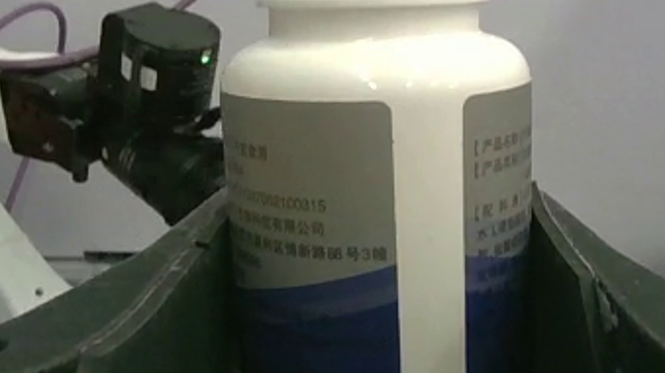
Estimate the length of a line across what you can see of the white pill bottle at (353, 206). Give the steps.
Actual size ~ 4.6 cm
Edges: (230, 206), (528, 206)
Apparent size = 528 - 230 = 298 px
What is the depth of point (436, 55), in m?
0.109
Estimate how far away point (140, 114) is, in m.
0.461
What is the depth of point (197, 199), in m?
0.452
